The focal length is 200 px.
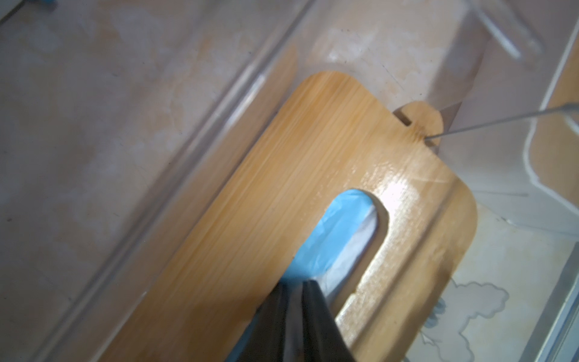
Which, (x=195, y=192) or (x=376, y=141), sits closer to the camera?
(x=376, y=141)

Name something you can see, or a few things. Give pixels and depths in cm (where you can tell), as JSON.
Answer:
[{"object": "light-blue wrapped tissue pack", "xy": [338, 225]}, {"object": "bamboo lid", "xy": [282, 188], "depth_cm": 8.5}]

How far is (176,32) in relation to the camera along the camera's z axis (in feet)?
0.434

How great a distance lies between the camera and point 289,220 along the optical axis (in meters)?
0.085

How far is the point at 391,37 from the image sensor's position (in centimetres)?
15.7

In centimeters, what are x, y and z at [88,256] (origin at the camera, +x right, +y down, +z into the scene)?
(-12.7, 4.5, 12.6)

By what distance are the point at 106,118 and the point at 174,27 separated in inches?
2.73

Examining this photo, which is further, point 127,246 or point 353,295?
point 127,246

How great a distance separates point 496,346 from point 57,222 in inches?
13.50

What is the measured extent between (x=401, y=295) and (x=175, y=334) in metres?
0.096

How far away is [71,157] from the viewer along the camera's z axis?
0.123 meters

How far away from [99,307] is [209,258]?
110mm

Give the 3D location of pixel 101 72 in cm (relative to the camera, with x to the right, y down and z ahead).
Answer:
(-11.8, -6.2, 12.6)

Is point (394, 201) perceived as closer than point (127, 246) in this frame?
Yes

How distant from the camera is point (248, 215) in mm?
83

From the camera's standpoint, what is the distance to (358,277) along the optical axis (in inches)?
3.51

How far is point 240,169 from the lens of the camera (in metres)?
0.083

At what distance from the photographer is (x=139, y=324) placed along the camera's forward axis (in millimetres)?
76
